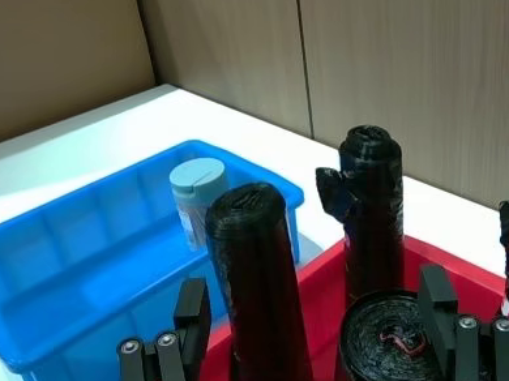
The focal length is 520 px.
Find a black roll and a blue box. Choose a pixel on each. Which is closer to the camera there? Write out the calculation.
Black roll: at (247, 230), depth ≈ 24.6 cm
Blue box: at (82, 274), depth ≈ 46.7 cm
Depths: 24.6 < 46.7
Closer: black roll
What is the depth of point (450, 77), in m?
0.49
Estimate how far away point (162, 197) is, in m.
0.53
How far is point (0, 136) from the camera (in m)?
0.80
